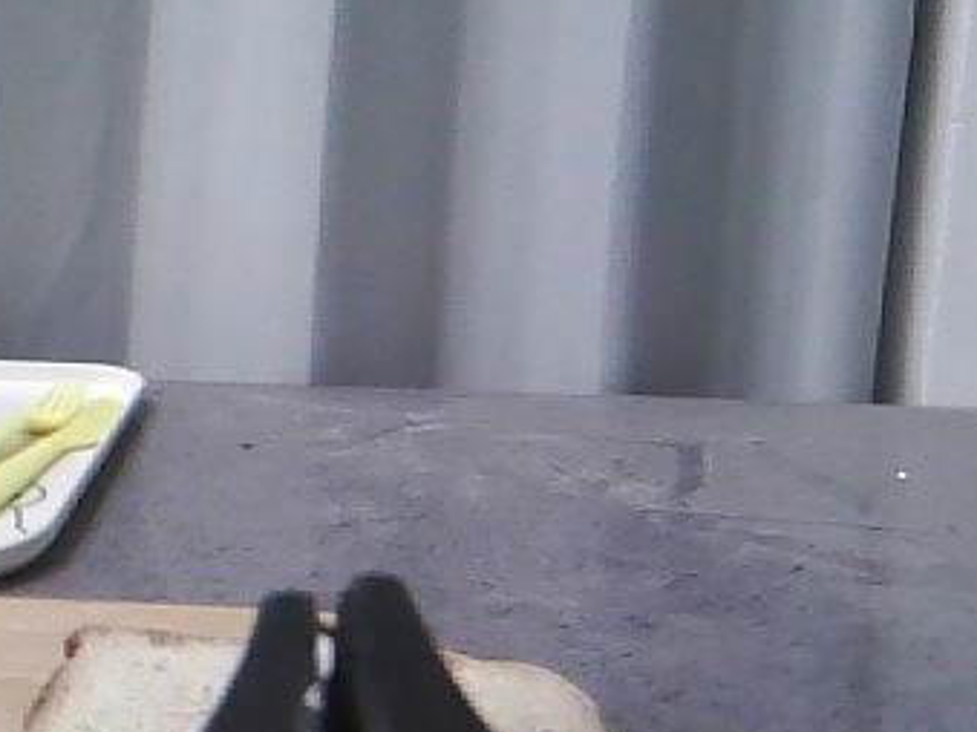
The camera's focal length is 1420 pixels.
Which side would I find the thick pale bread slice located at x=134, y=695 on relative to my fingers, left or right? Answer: Left
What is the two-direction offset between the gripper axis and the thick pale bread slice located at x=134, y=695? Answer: Left 4.9 centimeters and down 13.7 centimeters
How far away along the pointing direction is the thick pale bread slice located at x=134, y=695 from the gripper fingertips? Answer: 18.9 centimeters
